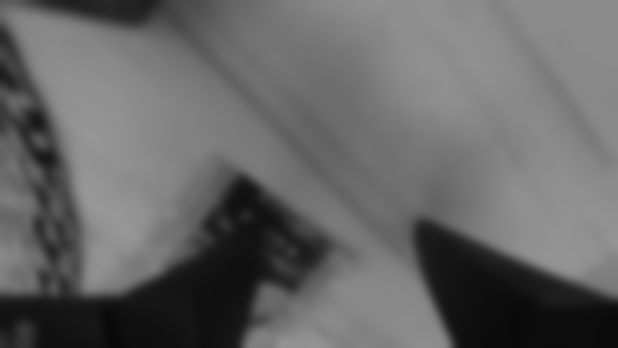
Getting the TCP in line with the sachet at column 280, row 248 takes 2.1 cm left and 1.0 cm down.
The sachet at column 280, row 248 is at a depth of 11.6 cm.
